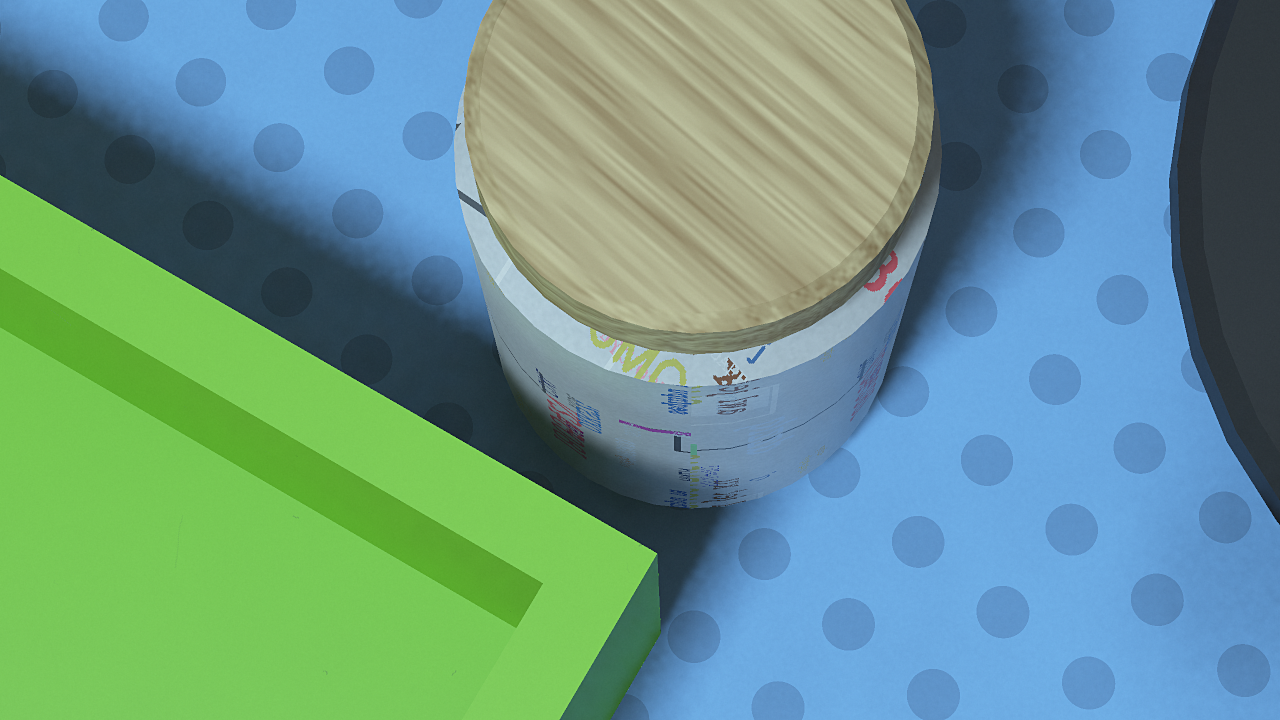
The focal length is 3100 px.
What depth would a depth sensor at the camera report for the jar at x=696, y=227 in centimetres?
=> ~36 cm
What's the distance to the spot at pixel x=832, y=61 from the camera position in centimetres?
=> ~36 cm
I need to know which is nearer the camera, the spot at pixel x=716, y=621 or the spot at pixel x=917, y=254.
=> the spot at pixel x=917, y=254
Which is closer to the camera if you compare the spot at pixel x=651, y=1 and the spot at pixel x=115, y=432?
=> the spot at pixel x=651, y=1
